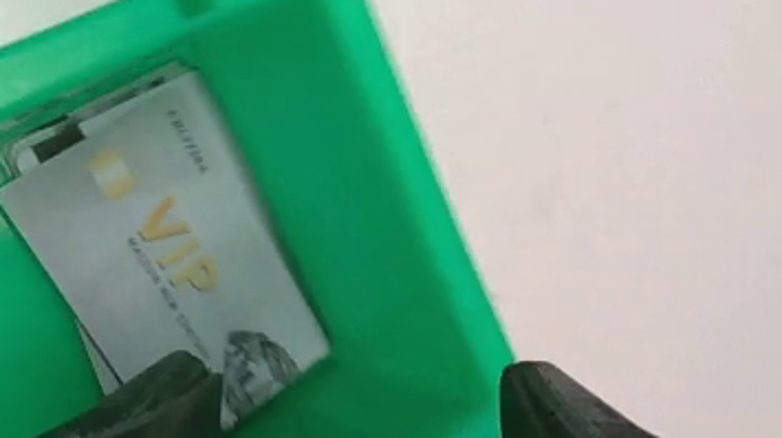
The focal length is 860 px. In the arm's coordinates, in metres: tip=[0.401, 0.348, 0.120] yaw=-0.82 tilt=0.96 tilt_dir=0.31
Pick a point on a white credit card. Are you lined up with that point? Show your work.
White credit card: at (137, 205)
Spot straight below the gripper: (174, 325)
Error right in the image: about -0.010 m
Error up in the image: about 0.031 m
Image right, in the arm's axes = (cos(yaw), sin(yaw)) = (cos(-0.82), sin(-0.82)) = (0.682, -0.731)
Image up, in the arm's axes = (-sin(yaw), cos(yaw)) = (0.731, 0.682)
Move = error right * image right + error up * image up = -0.010 * (0.682, -0.731) + 0.031 * (0.731, 0.682) = (0.016, 0.028) m
New position = tip + move = (0.401, 0.348) + (0.016, 0.028) = (0.417, 0.376) m
Length of the move = sqrt(0.016^2 + 0.028^2) = 0.032 m
Lined up (within 0.02 m)? 0.032 >= 0.02, so no
